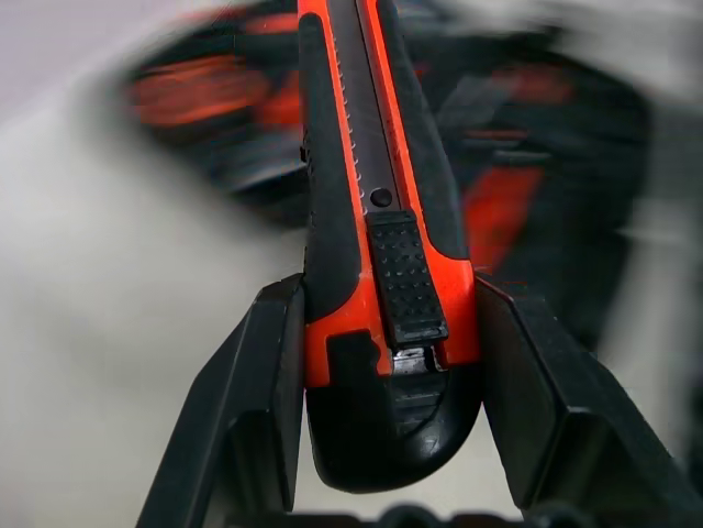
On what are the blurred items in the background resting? A pale surface
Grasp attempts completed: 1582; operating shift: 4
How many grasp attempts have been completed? 1582 grasp attempts
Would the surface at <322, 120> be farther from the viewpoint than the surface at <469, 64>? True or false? false
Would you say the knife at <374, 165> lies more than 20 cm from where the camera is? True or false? false
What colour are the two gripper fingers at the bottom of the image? Black
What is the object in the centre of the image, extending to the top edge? A utility knife
